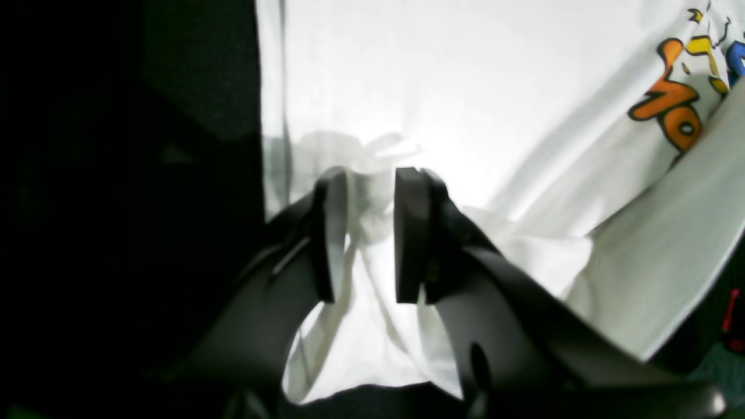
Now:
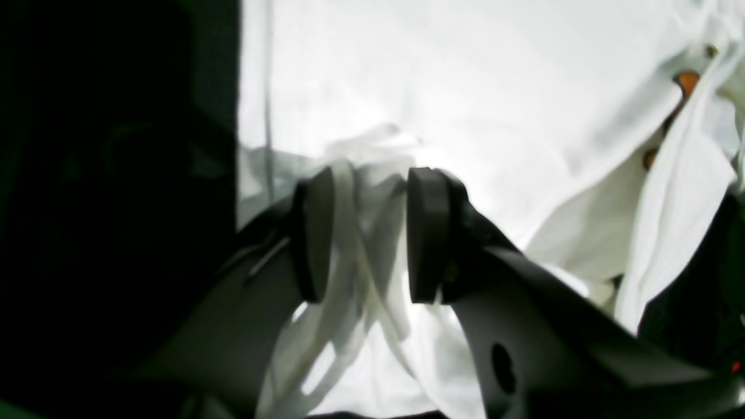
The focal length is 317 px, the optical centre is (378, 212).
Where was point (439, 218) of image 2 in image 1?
moved
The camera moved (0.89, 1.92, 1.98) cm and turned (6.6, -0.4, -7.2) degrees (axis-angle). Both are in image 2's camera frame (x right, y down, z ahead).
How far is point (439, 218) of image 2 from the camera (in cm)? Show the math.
In image 1: it moved, so can't triangulate
Estimated depth ≈ 8.4 cm
